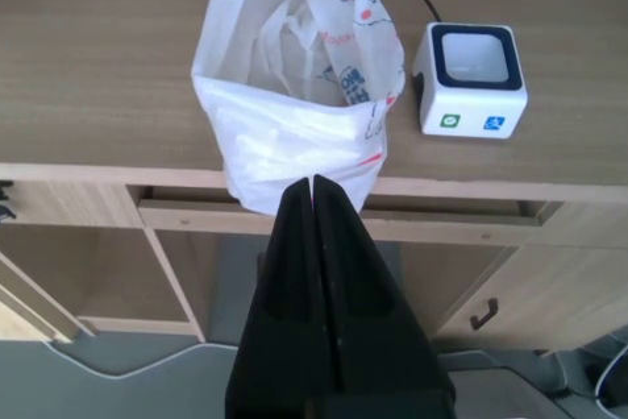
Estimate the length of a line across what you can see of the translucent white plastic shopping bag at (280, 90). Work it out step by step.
Actual size: about 18.3 cm
Endpoints: (196, 90), (402, 90)
Size in the image = 402 - 196 = 206 px
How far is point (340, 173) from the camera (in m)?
0.38
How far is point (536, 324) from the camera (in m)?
0.84
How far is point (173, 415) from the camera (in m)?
1.00
